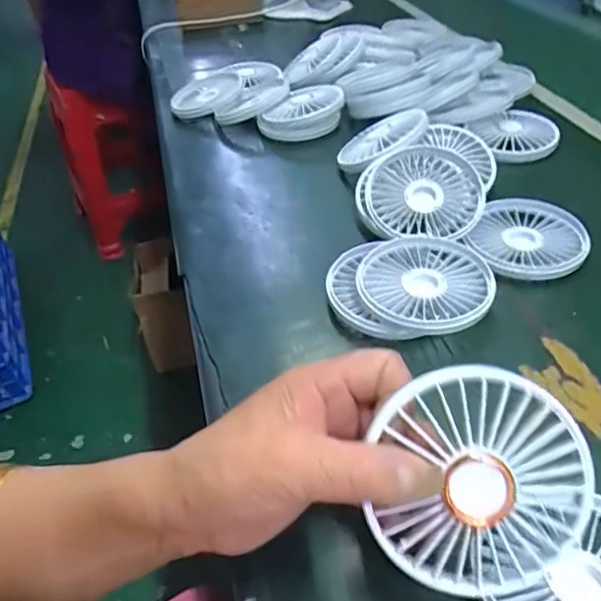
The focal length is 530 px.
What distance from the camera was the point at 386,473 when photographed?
19.6 centimetres

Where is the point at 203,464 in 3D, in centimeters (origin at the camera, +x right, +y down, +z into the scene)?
(-3.9, 6.6, 21.3)

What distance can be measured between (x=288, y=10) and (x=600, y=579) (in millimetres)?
879

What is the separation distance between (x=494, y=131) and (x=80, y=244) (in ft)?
4.891

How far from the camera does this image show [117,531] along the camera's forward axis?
0.233 m

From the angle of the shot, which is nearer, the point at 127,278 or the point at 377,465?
the point at 377,465

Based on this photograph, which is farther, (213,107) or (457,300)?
(213,107)

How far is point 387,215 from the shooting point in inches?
16.55

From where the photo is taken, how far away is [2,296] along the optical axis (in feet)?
4.183

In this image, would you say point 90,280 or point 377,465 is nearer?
point 377,465

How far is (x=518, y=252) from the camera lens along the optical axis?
39.7 centimetres

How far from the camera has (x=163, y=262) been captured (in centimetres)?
122.9

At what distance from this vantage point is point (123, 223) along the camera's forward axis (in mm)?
1601

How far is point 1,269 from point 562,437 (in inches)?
54.74

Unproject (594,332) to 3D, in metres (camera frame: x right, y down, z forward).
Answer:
(0.193, 0.021, 0.348)

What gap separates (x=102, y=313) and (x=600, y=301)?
126.5cm

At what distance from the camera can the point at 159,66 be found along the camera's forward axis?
0.746 metres

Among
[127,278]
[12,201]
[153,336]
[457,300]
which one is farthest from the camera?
[12,201]

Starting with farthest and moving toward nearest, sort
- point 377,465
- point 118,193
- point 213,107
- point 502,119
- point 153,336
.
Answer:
point 118,193
point 153,336
point 213,107
point 502,119
point 377,465

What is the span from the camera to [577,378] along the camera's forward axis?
317 millimetres

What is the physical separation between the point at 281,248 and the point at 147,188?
42.86 inches

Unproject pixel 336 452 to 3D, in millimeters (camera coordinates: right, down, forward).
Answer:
(13, 57, 200)

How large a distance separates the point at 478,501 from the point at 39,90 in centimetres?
248.9
